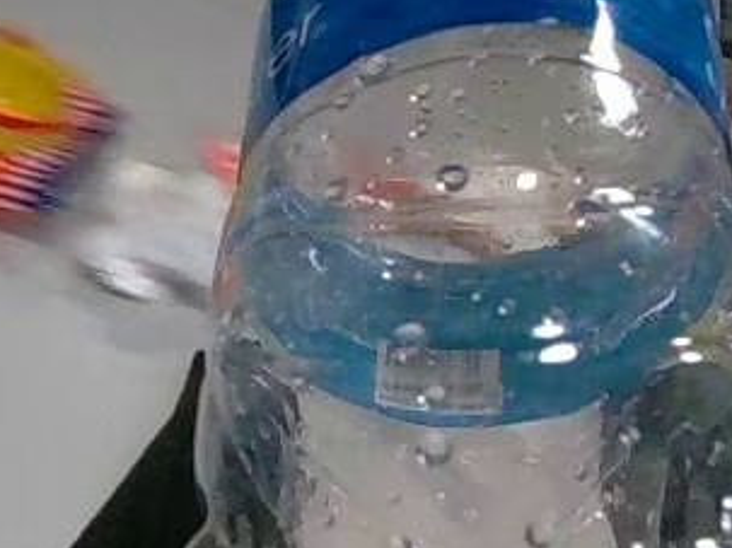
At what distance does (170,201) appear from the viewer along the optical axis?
1.148 feet

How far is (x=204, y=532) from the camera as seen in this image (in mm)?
74

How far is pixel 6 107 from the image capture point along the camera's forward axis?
0.361 meters

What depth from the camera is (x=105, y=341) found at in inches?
12.58

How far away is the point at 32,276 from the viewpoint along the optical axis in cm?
33.2

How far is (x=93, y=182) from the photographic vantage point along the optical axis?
0.372m

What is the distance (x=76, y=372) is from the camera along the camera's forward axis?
30.2 centimetres

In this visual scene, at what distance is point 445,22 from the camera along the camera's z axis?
0.090 m
